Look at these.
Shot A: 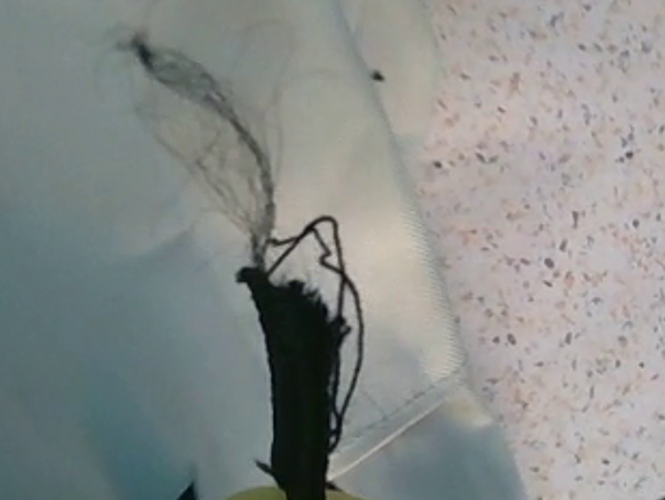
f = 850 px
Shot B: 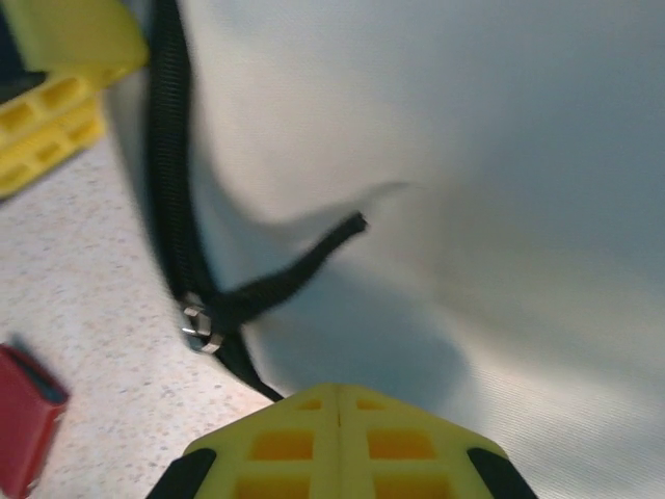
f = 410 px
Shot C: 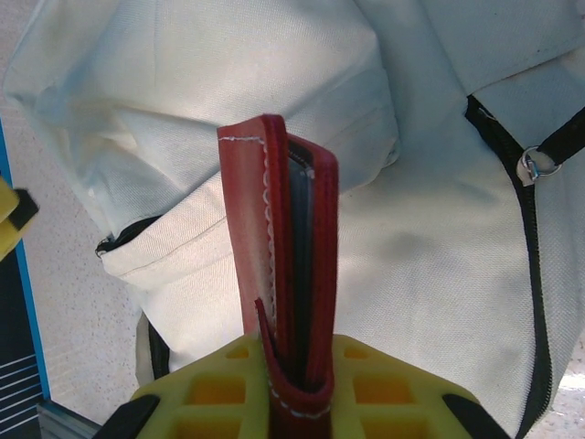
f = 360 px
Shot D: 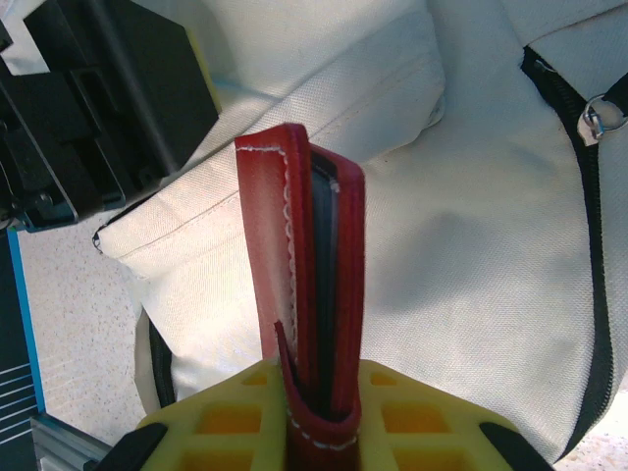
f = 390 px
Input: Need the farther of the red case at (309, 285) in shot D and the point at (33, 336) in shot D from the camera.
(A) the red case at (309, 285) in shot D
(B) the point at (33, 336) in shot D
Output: B
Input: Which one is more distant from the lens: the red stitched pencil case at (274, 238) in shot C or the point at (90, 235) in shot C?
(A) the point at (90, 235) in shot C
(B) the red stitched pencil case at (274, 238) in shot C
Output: A
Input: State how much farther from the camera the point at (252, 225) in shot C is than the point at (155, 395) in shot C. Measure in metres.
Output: 0.020 m
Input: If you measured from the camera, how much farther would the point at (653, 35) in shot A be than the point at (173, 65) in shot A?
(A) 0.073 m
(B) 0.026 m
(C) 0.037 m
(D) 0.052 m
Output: A
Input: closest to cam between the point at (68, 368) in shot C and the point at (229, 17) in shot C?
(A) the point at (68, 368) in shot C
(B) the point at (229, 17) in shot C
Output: B
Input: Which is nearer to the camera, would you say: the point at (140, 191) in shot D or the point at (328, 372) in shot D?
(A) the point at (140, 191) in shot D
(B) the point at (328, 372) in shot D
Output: B
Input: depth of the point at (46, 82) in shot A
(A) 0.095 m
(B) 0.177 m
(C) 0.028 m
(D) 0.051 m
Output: B
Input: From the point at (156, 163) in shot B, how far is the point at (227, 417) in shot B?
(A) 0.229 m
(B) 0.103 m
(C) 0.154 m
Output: C
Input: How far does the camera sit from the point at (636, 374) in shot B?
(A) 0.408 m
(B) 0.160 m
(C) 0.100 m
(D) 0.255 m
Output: B
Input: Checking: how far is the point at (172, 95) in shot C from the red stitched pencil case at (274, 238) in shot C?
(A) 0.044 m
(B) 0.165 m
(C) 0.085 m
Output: B
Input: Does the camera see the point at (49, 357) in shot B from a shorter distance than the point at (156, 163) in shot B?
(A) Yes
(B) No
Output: B
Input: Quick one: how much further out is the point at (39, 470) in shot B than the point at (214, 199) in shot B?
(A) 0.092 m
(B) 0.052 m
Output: A
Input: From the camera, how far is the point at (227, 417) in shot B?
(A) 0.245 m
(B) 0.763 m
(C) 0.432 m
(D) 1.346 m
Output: A
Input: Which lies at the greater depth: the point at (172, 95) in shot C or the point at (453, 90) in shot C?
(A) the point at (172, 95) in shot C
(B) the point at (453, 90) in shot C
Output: A
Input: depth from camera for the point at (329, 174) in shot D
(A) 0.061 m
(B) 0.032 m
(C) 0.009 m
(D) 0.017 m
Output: A
